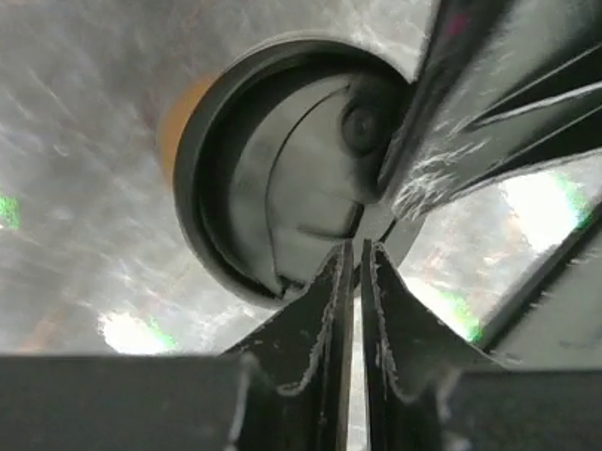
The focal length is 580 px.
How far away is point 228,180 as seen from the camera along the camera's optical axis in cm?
15.9

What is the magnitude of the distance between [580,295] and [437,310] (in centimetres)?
12.6

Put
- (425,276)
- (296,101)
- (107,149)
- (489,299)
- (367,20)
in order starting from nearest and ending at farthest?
(296,101), (107,149), (367,20), (425,276), (489,299)

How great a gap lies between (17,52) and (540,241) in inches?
12.19

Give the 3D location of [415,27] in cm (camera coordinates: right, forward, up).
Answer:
(6.0, 29.4, 10.3)

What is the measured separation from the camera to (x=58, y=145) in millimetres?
242

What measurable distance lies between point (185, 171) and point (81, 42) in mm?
106

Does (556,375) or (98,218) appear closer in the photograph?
(556,375)

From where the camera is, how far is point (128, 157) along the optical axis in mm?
254

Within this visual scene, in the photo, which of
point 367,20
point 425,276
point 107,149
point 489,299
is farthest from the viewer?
point 489,299

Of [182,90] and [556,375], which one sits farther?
[182,90]

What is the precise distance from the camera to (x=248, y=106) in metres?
0.162

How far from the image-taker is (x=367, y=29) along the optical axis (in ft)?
0.930

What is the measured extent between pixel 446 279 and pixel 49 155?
0.725 feet

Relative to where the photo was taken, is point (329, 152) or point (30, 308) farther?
point (30, 308)

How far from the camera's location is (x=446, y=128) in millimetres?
149

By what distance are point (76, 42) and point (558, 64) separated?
7.21 inches

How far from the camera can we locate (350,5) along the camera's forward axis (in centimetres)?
27.6

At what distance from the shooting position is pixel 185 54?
25.2 cm

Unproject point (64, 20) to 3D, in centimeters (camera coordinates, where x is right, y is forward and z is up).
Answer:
(-9.2, 23.1, 8.0)

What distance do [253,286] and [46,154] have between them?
11.9 centimetres

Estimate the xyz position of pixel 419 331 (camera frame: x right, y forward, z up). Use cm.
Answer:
(1.8, 9.0, -1.6)

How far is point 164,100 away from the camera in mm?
254
